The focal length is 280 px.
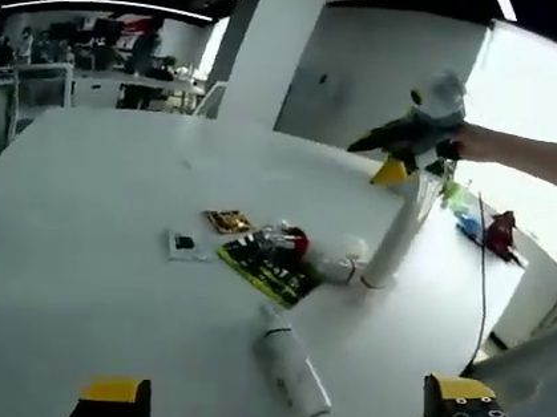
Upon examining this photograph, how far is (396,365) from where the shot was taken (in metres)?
0.259

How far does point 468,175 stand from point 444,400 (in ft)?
8.947

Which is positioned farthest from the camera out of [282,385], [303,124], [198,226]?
[303,124]

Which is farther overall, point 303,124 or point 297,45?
point 303,124

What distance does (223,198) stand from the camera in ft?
1.625

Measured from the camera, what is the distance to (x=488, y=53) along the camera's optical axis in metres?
1.876

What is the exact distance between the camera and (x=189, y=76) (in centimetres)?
513.5

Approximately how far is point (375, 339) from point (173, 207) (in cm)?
33.7

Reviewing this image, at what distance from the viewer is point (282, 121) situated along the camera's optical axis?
13.075ft

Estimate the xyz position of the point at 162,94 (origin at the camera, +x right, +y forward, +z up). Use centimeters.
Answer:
(-150.5, 329.1, 154.0)

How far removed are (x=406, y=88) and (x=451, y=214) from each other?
1.941 metres

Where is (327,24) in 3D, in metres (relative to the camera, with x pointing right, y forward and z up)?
(0.671, 3.447, 2.730)

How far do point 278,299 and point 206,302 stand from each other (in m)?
0.082

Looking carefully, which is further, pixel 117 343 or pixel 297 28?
pixel 297 28

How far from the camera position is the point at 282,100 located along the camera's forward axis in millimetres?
3162

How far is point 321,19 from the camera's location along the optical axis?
355.5 centimetres

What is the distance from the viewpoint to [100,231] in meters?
0.303

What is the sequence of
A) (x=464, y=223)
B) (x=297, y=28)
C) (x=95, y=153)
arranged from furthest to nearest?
(x=297, y=28) > (x=464, y=223) > (x=95, y=153)

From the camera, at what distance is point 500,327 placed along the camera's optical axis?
1.760 metres

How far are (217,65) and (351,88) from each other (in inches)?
62.56

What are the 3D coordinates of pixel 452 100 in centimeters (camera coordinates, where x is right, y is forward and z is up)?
(22.9, 30.8, 15.6)

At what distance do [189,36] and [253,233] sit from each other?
6.070 metres

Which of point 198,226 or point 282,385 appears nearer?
point 282,385
